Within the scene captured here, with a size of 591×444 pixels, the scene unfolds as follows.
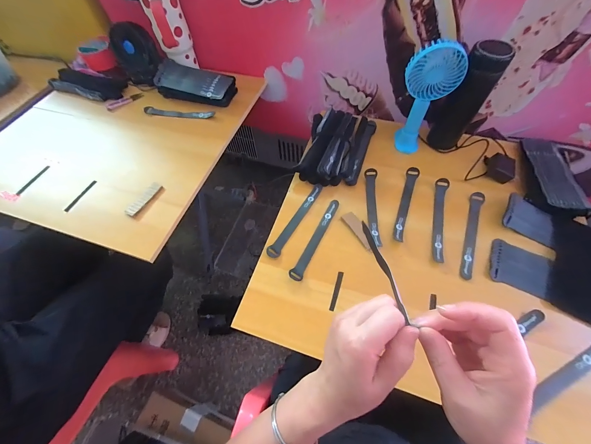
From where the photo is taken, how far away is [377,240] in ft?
1.58

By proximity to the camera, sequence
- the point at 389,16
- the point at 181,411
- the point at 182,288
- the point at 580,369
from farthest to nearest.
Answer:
the point at 182,288
the point at 181,411
the point at 389,16
the point at 580,369

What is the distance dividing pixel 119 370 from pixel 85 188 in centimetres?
48.0

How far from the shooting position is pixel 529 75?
0.55m

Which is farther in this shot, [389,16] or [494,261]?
[389,16]

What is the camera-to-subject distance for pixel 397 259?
47.9cm

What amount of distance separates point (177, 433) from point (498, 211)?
930 millimetres

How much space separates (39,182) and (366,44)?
0.85m

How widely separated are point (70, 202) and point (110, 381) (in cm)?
45.9

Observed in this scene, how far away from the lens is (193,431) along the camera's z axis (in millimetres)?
647

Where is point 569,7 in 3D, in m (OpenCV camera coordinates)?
(0.510, -0.400, 0.463)

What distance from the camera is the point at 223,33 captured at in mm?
737

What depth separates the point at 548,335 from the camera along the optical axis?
409 millimetres

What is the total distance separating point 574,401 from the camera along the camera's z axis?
1.257 ft

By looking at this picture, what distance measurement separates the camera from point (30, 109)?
2.525 feet

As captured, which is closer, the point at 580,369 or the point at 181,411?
the point at 580,369

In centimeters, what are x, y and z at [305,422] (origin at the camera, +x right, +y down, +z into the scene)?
(0.9, 17.8, 22.1)

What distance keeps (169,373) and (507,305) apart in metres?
0.97

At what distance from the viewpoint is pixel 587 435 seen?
36.4 centimetres

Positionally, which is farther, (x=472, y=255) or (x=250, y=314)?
(x=472, y=255)

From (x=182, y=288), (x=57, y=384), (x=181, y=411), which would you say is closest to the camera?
(x=57, y=384)

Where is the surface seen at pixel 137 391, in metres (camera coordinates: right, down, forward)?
(-0.541, 0.582, 0.852)

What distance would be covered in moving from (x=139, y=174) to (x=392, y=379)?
635mm
